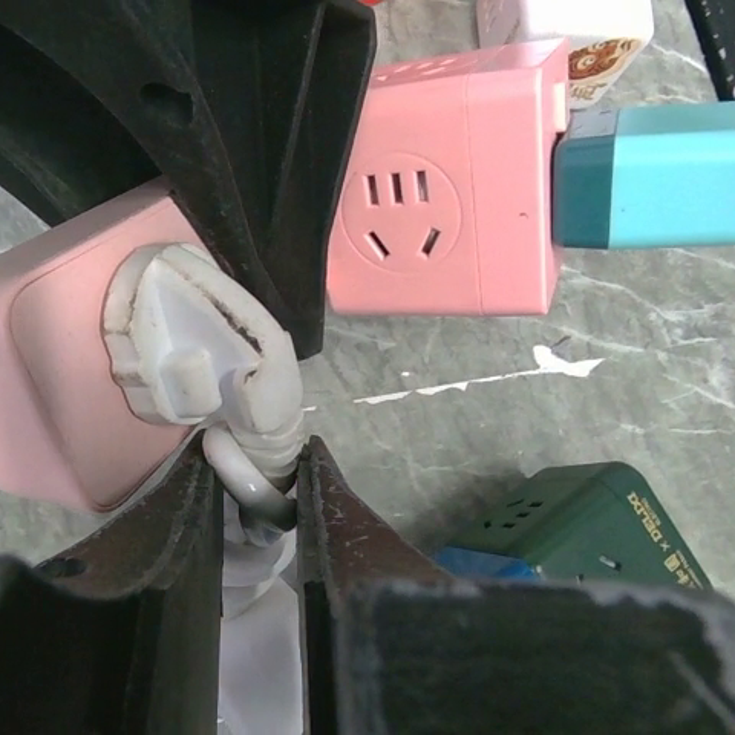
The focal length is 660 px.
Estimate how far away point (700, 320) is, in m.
0.306
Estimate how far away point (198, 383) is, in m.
0.115
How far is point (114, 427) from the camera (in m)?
0.119
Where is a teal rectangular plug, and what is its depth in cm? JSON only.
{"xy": [663, 167], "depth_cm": 14.3}
